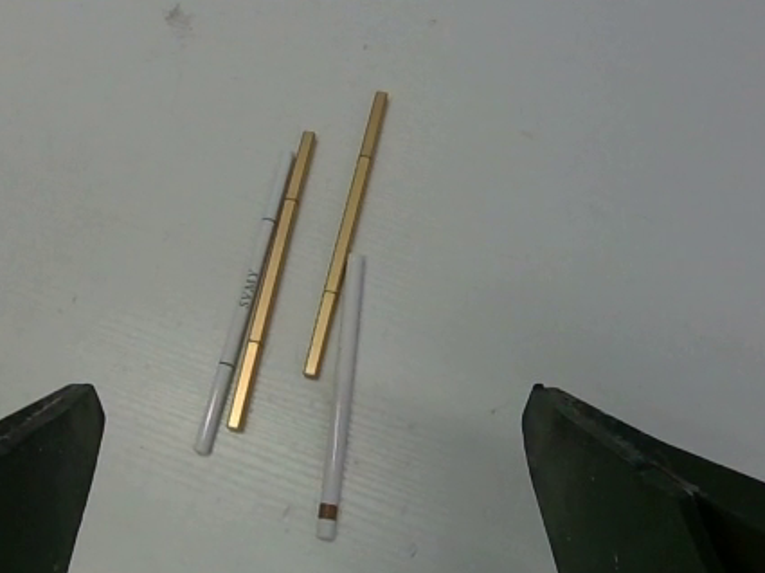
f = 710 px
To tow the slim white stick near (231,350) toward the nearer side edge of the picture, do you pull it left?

yes

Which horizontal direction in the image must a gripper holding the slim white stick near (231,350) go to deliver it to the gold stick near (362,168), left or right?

right

